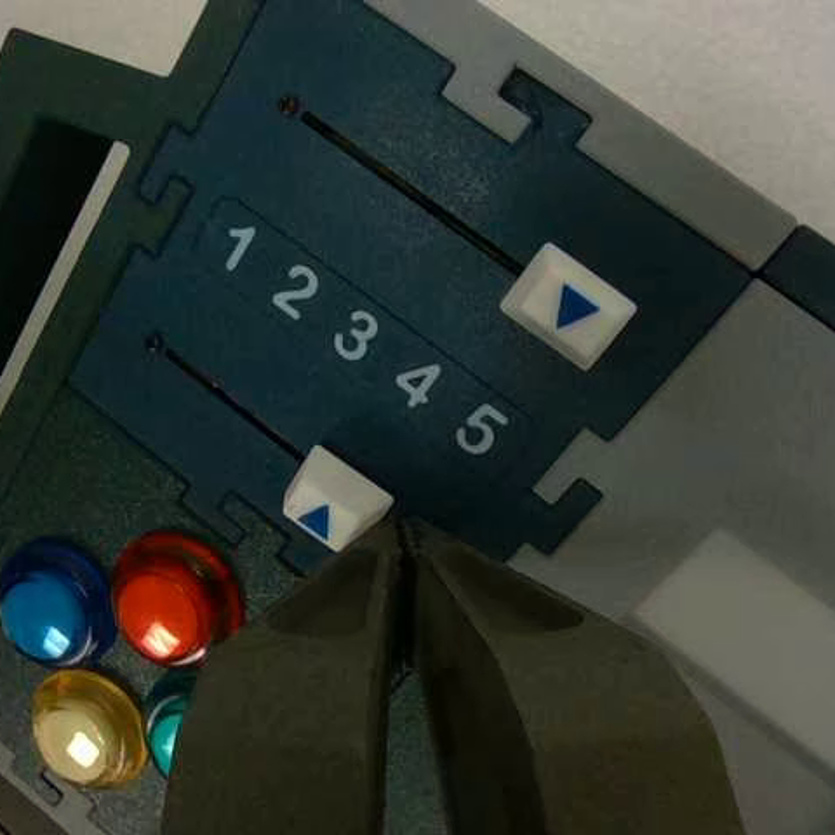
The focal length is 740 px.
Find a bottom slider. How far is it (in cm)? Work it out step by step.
Pixel: (334, 496)
Endpoints: (311, 534), (356, 470)
Size in pixels = √((356 - 311)² + (534 - 470)²) = 78 px
Real size ≈ 1.5 cm
Depth = focal length × real size / size in pixels = 740 × 1.5 / 78 = 14.2 cm
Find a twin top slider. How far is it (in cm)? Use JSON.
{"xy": [567, 308], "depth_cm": 11.8}
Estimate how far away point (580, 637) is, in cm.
8.5
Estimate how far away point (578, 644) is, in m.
0.083
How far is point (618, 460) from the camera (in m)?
0.136
